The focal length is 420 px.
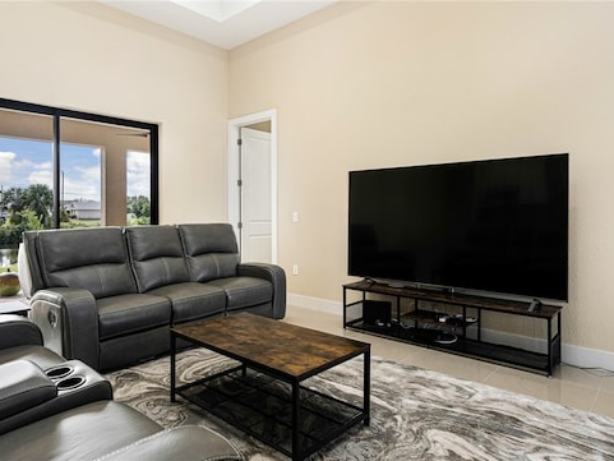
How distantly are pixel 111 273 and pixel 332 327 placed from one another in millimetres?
2112

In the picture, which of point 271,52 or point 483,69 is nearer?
point 483,69

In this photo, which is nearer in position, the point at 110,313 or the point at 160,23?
the point at 110,313

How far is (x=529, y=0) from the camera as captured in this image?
3.40 meters

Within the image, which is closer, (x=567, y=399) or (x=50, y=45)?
(x=567, y=399)

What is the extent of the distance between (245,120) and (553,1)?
144 inches

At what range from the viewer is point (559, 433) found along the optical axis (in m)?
2.22

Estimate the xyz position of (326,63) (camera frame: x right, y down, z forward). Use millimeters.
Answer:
(212, -1907, 4792)

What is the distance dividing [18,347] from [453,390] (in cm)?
254

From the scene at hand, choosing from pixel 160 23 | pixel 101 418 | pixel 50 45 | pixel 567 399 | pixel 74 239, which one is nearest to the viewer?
pixel 101 418

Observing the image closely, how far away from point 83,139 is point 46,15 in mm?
1256

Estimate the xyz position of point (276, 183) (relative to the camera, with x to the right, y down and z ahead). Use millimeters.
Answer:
(-395, -600, 5313)

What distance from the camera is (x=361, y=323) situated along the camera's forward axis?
4.21 m

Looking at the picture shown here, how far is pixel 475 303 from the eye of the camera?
10.9 ft

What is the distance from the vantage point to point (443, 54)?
12.8 ft

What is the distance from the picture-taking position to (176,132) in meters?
5.40

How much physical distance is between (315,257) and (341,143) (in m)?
1.33

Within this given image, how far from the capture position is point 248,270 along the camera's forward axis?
4286 millimetres

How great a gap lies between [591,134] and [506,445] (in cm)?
234

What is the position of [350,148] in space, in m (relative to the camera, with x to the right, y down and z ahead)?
(0.47, -0.89, 4.60)

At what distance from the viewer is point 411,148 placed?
13.5 ft

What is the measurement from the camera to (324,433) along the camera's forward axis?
2.15 m

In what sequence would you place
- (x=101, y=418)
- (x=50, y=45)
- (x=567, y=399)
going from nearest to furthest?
(x=101, y=418)
(x=567, y=399)
(x=50, y=45)
